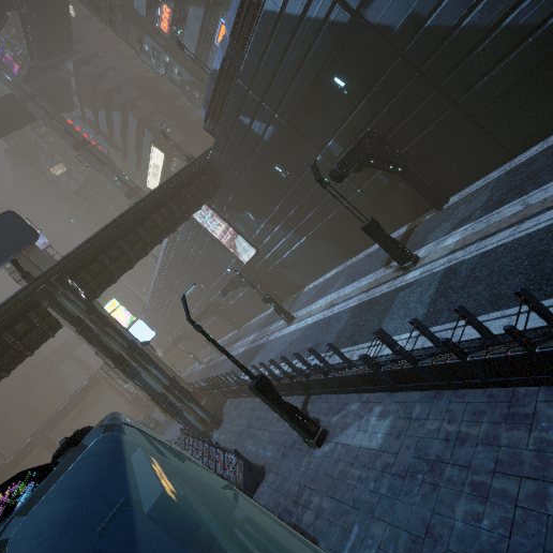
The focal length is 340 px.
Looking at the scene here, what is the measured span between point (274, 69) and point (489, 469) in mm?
17011

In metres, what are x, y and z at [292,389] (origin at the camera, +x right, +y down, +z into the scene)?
(0.54, 4.31, 13.61)

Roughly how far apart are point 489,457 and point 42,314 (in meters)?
18.6

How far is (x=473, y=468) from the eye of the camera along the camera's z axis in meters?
5.97

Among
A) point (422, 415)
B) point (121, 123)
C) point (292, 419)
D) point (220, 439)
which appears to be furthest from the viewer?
point (121, 123)

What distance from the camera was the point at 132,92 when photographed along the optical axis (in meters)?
45.8

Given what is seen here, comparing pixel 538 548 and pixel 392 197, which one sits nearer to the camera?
pixel 538 548

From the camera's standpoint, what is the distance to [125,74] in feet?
152

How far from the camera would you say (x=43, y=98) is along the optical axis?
44155mm

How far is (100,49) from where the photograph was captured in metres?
45.9

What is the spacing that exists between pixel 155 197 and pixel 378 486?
1904 centimetres

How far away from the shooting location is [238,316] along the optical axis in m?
41.2

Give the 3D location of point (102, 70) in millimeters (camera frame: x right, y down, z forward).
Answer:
(-24606, -29164, 45068)

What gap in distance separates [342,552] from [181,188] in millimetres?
20156

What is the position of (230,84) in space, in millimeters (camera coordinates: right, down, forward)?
(-2652, -11087, 18920)

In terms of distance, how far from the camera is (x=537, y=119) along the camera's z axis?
1248cm

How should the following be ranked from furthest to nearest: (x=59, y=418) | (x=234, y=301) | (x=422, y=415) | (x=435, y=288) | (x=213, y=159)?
1. (x=59, y=418)
2. (x=234, y=301)
3. (x=213, y=159)
4. (x=435, y=288)
5. (x=422, y=415)

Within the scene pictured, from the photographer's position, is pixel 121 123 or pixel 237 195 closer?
pixel 237 195

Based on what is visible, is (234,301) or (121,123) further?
(121,123)

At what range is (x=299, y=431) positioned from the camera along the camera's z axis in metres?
9.92

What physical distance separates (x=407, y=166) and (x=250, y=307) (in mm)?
24757

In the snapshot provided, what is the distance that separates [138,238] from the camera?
800 inches

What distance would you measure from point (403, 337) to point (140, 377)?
13.6m
